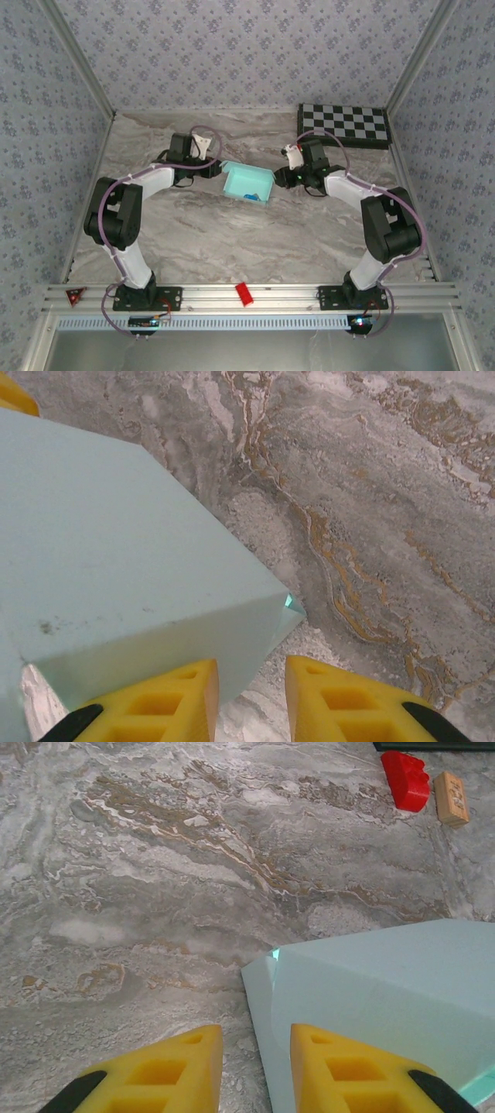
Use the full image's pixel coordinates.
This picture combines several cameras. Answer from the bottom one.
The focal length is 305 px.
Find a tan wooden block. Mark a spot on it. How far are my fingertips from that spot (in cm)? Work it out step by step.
Where the fingertips would meet: at (255, 1042), depth ≈ 9.3 cm
Tan wooden block: at (451, 798), depth ≈ 32.3 cm
Ahead = object depth − fingertip depth = 32.3 − 9.3 = 23.0 cm
Right of the fingertips ≈ 21.4 cm
Down from the fingertips ≈ -17.5 cm
Straight-line distance = √(ahead² + right² + down²) = √(23.0² + 21.4² + (-17.5)²) = 36.0 cm
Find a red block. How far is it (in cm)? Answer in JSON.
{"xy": [405, 779], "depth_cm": 29.0}
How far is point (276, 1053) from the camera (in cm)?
15.2
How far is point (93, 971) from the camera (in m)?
0.150
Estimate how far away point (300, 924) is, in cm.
21.1
